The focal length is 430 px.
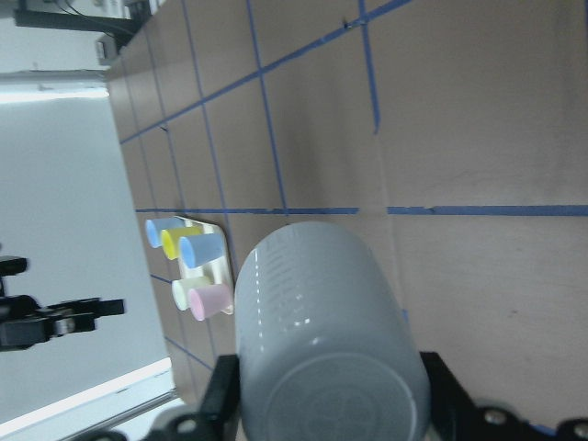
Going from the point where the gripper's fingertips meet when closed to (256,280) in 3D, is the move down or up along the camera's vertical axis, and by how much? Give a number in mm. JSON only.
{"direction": "up", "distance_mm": 35}

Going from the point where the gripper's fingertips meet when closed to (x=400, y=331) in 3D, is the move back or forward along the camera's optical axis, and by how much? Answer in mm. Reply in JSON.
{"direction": "back", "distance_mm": 33}

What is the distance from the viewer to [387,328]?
0.407 ft

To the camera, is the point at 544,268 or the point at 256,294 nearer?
the point at 256,294

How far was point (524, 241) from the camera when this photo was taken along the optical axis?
42.5 cm

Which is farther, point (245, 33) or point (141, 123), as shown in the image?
point (141, 123)

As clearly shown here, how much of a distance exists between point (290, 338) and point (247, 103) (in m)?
0.711

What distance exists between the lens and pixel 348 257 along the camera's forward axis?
0.155 m

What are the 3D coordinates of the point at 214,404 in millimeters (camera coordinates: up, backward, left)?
(-52, -120, 23)

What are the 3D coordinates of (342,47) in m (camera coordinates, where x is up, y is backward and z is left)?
(0.230, -0.566, -0.061)

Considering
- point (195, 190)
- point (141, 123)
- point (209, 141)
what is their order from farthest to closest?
1. point (141, 123)
2. point (195, 190)
3. point (209, 141)

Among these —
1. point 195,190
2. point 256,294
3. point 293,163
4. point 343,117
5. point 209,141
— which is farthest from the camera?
point 195,190

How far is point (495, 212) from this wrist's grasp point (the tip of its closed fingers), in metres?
0.350

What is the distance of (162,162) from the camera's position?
1.203 m

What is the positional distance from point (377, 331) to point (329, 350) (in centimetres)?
1.5

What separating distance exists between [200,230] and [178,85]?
0.349m

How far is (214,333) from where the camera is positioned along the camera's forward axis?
1.146 meters

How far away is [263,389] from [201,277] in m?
1.001

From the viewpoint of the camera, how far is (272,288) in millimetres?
147

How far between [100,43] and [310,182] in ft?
3.678

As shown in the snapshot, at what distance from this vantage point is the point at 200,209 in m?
1.052

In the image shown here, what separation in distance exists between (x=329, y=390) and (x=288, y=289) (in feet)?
0.113

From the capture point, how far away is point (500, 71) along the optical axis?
40.9 centimetres

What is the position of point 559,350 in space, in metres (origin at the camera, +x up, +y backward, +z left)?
(-0.128, -0.418, -0.260)

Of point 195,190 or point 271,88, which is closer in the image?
point 271,88

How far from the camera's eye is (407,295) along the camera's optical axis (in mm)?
565

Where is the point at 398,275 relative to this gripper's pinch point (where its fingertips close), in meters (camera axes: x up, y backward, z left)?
(-0.015, -0.411, -0.125)
